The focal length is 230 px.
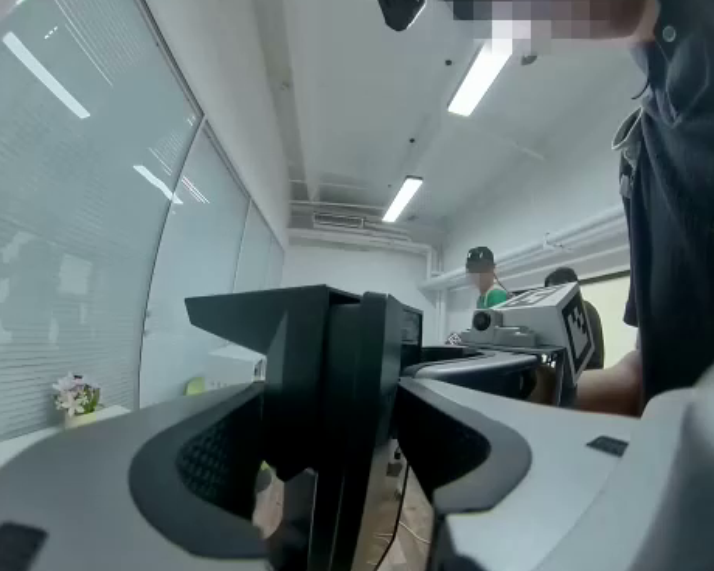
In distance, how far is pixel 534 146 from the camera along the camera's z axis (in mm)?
2088

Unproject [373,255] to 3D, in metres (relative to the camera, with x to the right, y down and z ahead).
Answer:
(0.323, -0.590, 4.553)

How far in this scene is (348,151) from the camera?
2.79m

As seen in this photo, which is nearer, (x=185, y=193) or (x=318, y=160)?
(x=185, y=193)

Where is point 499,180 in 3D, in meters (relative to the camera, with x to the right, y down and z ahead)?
(1.976, -1.393, 2.812)

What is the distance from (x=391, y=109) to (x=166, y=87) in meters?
2.14

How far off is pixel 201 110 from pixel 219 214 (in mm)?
750

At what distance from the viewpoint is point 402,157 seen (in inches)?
110.99

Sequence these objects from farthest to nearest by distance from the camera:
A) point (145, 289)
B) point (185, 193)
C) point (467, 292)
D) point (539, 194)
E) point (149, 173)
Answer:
point (467, 292) → point (539, 194) → point (185, 193) → point (145, 289) → point (149, 173)

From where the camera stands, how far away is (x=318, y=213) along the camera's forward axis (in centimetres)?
379.5

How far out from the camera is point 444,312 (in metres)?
4.25

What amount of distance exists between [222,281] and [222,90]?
4.731ft

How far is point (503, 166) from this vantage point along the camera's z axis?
2.55 metres

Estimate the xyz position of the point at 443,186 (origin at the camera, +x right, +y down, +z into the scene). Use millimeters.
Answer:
(1268, -1404, 3147)

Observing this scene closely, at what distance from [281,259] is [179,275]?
9.049 feet

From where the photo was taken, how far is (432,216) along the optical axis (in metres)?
3.97

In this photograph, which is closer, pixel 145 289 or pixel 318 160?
pixel 145 289

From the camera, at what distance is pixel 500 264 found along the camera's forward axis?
2.50 metres

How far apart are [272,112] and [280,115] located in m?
0.14

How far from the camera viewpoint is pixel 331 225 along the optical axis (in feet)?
13.16

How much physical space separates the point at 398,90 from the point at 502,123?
3.671 ft

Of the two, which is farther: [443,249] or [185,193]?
[443,249]

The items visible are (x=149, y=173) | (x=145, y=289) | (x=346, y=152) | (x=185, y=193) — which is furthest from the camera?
(x=346, y=152)
